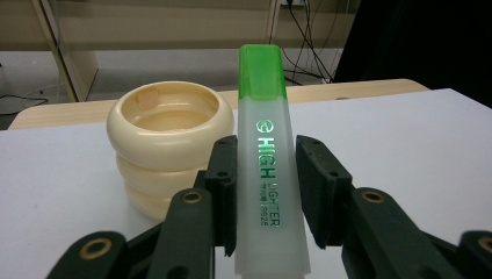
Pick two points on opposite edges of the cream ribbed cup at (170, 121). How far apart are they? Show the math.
Actual size ≈ 10.8 cm
Opposite edges: (125, 182), (198, 85)
Size in pixels = √((198 − 125)² + (182 − 85)²) = 121 px
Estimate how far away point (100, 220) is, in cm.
22.9
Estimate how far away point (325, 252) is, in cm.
22.5
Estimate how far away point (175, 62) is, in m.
2.150
